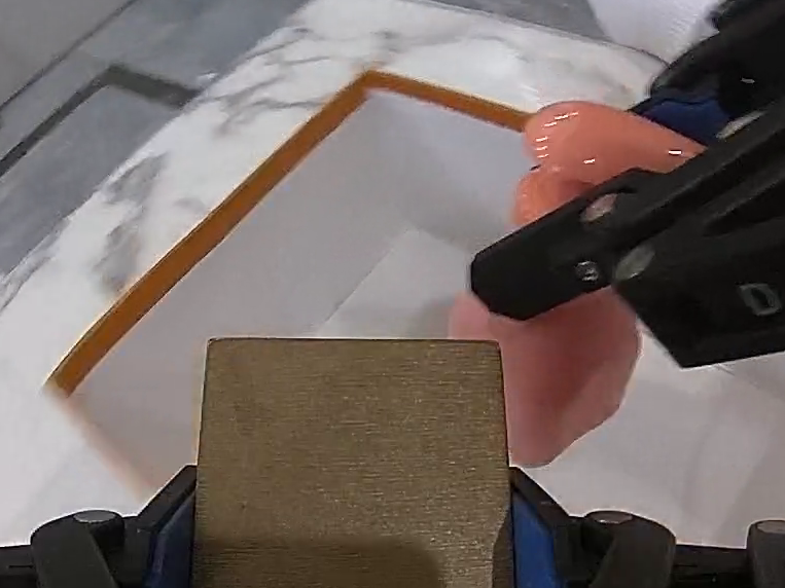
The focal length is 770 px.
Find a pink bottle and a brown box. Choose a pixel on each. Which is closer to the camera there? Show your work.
Pink bottle: pixel (563, 377), depth ≈ 15.3 cm
Brown box: pixel (352, 490), depth ≈ 12.7 cm
Depths: 12.7 < 15.3
Closer to the camera: brown box
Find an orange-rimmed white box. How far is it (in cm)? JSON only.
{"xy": [213, 233], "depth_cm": 30.4}
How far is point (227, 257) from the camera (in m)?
0.31
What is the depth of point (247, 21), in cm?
147.2
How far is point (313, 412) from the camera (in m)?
0.13
